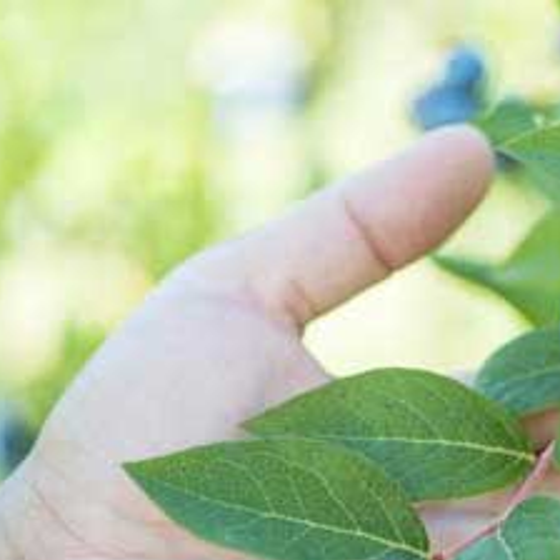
In the comparison between the spot at pixel (103, 473) and the spot at pixel (248, 531), the closer to the camera is the spot at pixel (248, 531).
The blueberry stem at (506, 511) lies at roughly 469 millimetres from the camera.
From the blueberry stem at (506, 511) to the green leaf at (291, 506) it is 44 millimetres.
A string stretched from the spot at pixel (273, 343) to the spot at pixel (248, 531) would measure 116 millimetres.
